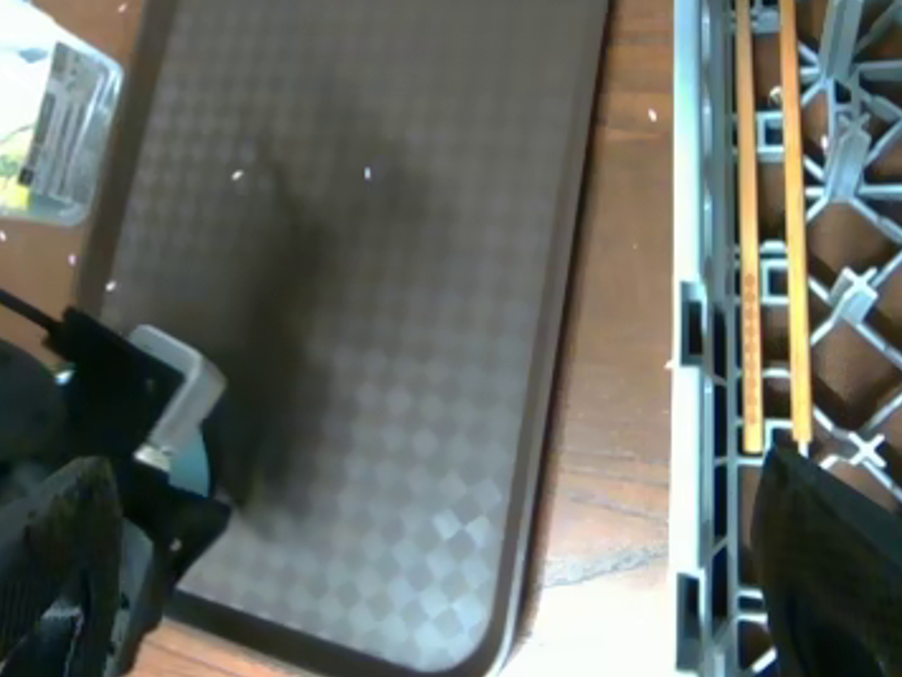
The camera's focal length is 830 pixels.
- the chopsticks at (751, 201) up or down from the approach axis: down
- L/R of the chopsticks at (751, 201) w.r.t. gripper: right
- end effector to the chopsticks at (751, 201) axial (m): 0.25
